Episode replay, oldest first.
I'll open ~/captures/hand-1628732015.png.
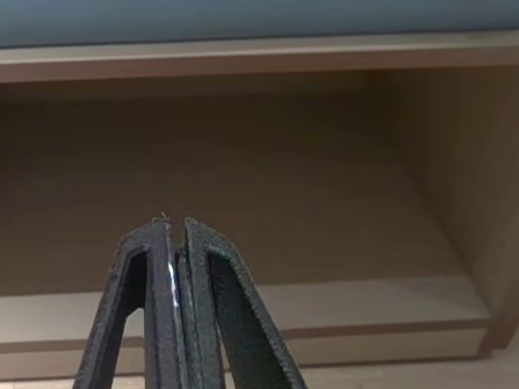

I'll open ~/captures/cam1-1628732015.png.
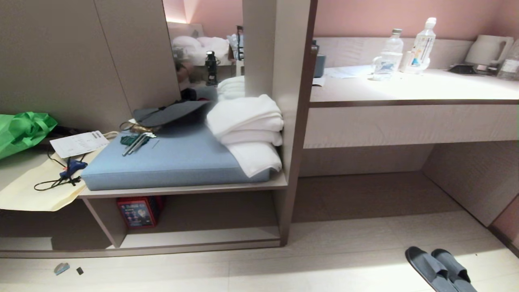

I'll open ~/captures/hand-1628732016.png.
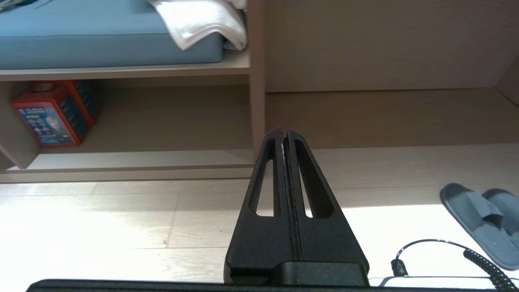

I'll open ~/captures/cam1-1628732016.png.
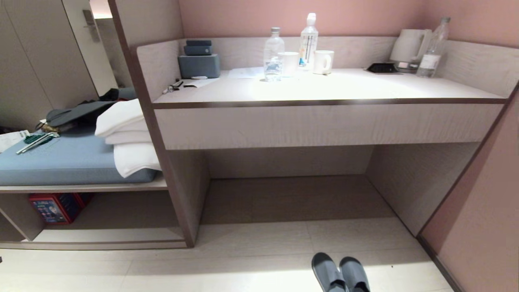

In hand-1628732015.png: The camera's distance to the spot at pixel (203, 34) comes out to 65.7 centimetres.
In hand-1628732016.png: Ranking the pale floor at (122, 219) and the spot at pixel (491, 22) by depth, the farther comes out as the spot at pixel (491, 22).
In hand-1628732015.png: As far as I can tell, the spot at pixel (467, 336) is 95.6 centimetres from the camera.
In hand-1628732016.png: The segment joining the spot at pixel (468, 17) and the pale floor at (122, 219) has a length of 149.6 centimetres.
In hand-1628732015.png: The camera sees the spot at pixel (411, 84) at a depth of 114.4 centimetres.
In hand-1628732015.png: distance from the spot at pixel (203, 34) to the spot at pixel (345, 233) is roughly 43.9 centimetres
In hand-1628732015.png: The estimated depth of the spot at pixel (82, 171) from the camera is 105.4 centimetres.
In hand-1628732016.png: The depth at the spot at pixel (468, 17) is 105.8 centimetres.
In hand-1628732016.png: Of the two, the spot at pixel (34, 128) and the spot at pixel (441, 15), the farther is the spot at pixel (441, 15).
